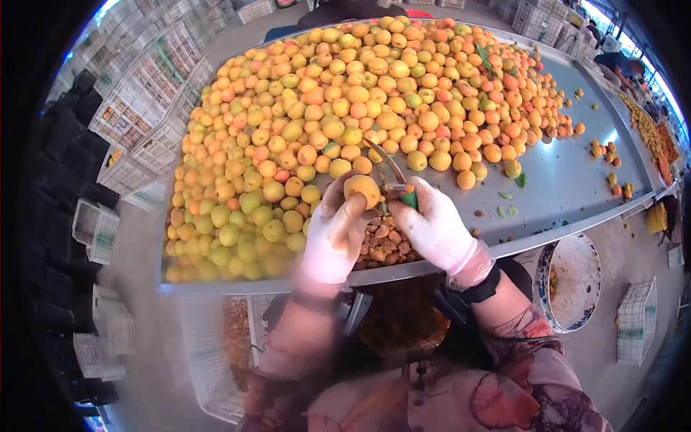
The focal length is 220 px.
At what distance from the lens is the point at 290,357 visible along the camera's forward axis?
0.849 feet

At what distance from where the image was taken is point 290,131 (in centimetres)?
47.2

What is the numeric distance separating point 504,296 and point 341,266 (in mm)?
218

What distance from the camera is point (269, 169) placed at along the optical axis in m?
0.451

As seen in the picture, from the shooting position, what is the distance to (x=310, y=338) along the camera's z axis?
0.899 ft

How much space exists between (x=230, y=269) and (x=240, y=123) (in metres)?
0.378

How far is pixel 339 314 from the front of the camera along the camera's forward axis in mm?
284

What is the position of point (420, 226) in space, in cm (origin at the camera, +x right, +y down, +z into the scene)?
(6.5, 0.3, 24.0)

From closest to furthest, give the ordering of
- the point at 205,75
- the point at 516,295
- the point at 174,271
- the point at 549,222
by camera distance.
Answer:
1. the point at 516,295
2. the point at 549,222
3. the point at 174,271
4. the point at 205,75

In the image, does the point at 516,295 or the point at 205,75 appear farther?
the point at 205,75

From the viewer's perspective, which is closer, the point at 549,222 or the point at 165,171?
the point at 549,222

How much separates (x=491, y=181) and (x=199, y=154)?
0.766 metres

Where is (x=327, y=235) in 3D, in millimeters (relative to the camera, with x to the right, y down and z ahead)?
(-40, 14, 259)

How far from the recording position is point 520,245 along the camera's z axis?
0.358 metres

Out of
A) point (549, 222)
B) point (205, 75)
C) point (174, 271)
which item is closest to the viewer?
point (549, 222)

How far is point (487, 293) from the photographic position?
23.0cm

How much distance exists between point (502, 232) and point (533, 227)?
98 millimetres

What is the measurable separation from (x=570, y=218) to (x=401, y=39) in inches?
25.76

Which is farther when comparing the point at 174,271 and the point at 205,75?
the point at 205,75

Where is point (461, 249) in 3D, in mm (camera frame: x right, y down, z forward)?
(114, 30, 235)

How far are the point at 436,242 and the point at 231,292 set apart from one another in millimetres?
402

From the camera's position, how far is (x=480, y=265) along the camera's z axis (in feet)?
0.754

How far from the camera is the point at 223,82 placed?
0.468 m
